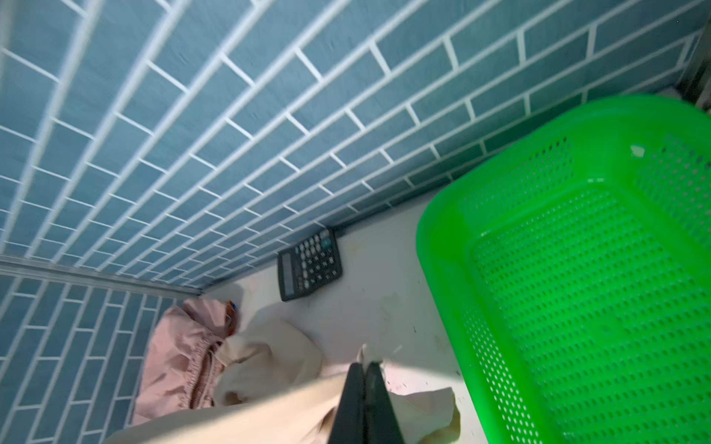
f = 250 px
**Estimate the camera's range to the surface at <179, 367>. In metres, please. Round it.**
Approx. 0.59 metres

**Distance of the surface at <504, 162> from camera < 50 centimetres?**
Yep

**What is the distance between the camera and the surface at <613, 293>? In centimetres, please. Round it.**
Approx. 28 centimetres

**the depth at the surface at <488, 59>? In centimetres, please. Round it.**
Approx. 27 centimetres

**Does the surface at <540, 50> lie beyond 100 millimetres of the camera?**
Yep

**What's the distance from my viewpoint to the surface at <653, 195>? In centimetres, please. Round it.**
Approx. 27 centimetres

